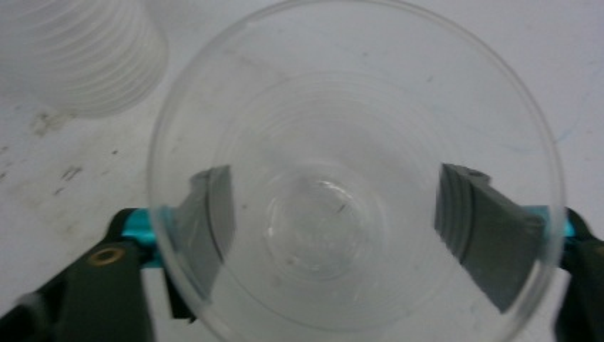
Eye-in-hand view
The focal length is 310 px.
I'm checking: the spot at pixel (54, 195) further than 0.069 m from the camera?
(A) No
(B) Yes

B

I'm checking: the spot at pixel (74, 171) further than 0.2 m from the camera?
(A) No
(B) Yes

A

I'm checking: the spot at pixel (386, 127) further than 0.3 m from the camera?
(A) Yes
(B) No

B

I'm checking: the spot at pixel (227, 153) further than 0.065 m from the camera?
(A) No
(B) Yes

B

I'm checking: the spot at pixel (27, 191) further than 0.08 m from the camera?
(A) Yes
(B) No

A

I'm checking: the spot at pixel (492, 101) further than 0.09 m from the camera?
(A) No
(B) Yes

B

